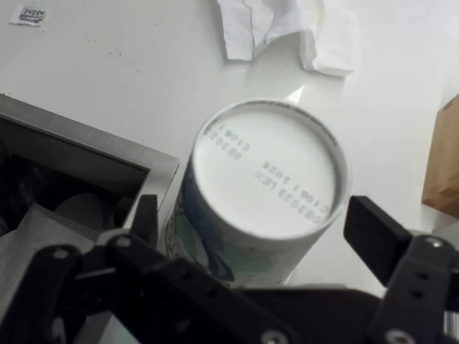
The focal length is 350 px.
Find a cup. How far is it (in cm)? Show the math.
Location: (268, 167)
Opposite edges: (202, 252), (314, 118)
Span in the image = √((314 − 202)² + (252 − 118)²) = 175 px
Physical span ≈ 7.0 cm
Distance from the camera = focal length × physical span ÷ span in the image = 350 × 7.0 ÷ 175 = 14.0 cm
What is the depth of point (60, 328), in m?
0.08
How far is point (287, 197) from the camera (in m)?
0.12
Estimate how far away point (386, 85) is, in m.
0.30
